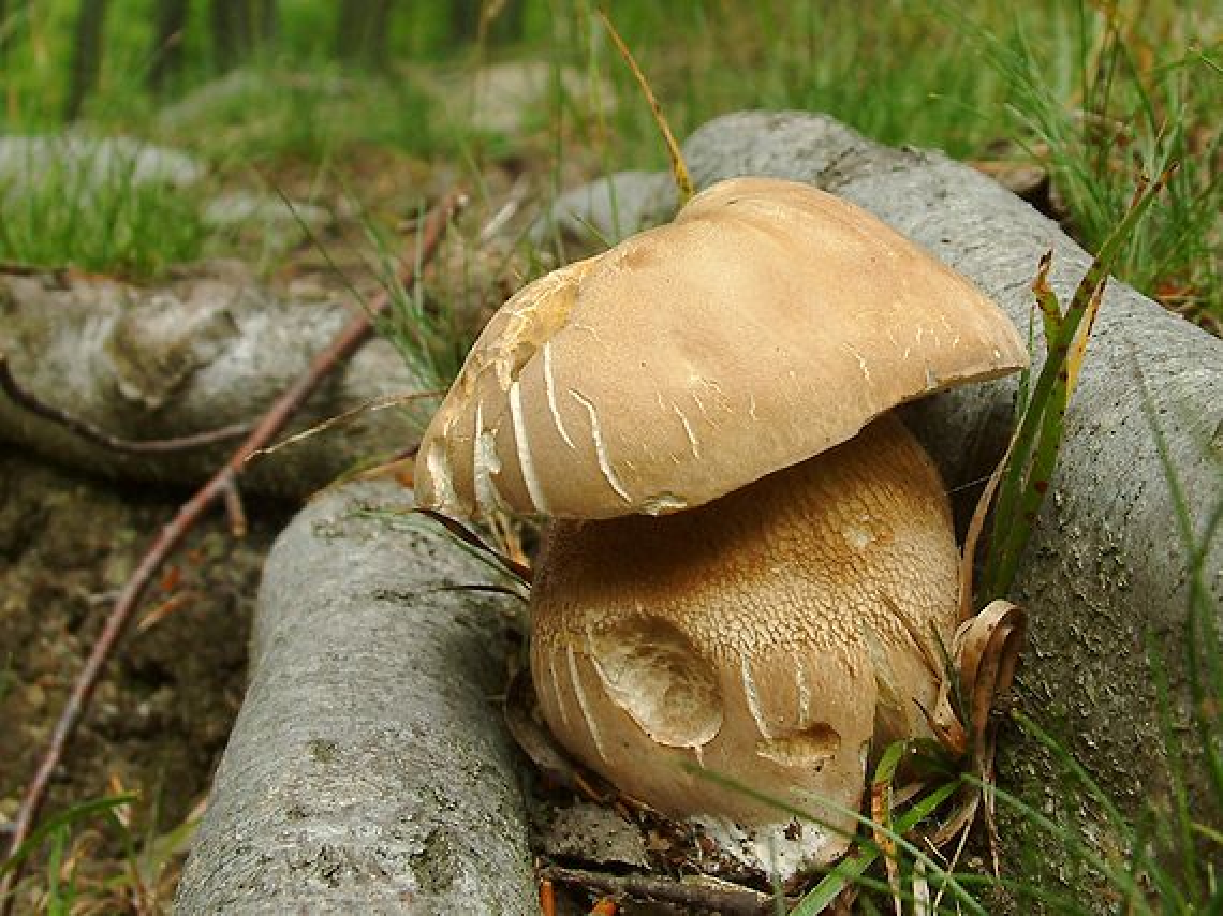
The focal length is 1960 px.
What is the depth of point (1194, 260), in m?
0.454
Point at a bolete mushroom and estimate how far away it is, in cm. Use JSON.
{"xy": [726, 500], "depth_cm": 36.1}
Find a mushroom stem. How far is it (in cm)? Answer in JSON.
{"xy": [752, 640], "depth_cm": 35.2}
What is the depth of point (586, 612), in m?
0.365
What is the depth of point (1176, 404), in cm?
33.9
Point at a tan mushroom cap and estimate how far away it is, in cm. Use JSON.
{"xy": [704, 359], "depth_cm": 33.1}
